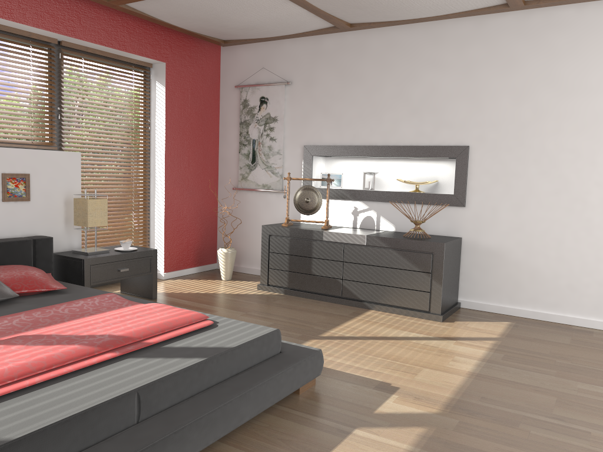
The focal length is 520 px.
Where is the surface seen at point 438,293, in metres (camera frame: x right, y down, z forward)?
(1.05, 0.52, 4.00)

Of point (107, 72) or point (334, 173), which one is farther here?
point (334, 173)

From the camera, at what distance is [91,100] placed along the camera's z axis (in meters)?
4.55

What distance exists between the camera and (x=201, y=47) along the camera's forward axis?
5378mm

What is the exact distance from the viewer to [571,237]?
4.00 meters

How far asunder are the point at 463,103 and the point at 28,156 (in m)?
3.42

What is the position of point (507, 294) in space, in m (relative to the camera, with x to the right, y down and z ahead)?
(1.68, 0.56, 4.27)

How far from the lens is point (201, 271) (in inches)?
221

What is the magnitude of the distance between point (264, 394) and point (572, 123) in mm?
3163

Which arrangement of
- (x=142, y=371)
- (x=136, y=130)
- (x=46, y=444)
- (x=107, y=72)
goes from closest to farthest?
(x=46, y=444), (x=142, y=371), (x=107, y=72), (x=136, y=130)

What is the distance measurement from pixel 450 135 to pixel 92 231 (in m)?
3.23

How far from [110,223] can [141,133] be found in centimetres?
95

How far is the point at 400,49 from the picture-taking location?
15.1ft

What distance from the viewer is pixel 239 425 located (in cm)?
214

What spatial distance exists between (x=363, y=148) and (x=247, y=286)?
5.58 feet

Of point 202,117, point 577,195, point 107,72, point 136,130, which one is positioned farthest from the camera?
point 202,117

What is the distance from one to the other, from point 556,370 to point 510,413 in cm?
77

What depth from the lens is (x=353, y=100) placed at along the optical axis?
4868mm

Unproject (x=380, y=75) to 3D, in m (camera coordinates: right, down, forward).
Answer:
(0.71, -1.36, 4.71)

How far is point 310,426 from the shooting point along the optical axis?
226cm

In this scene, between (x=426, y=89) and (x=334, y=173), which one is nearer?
(x=426, y=89)

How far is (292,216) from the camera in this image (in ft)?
17.4

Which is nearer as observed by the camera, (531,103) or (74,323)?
(74,323)
